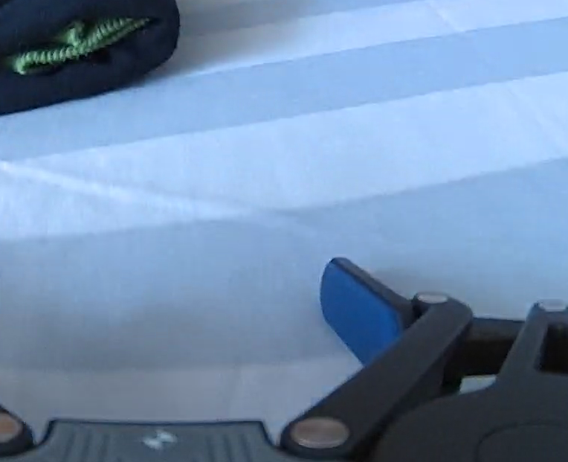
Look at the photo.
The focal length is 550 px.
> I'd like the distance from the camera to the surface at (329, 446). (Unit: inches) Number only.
2.4
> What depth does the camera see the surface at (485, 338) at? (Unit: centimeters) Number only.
9.4
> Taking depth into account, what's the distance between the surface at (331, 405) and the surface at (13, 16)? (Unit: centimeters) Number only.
28.3
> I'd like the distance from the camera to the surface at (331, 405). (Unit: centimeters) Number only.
6.9
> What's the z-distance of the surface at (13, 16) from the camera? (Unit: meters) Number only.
0.260
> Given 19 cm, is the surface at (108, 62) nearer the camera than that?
no
